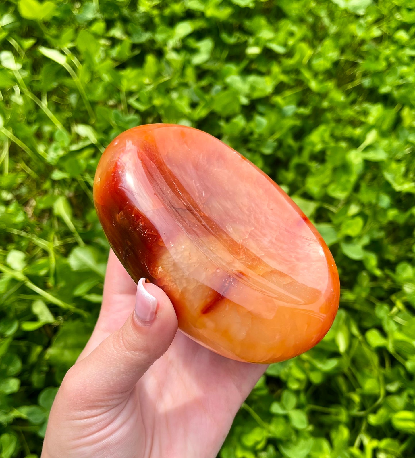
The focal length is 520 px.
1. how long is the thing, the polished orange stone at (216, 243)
11.0 cm
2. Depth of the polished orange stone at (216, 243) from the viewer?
20.2 cm
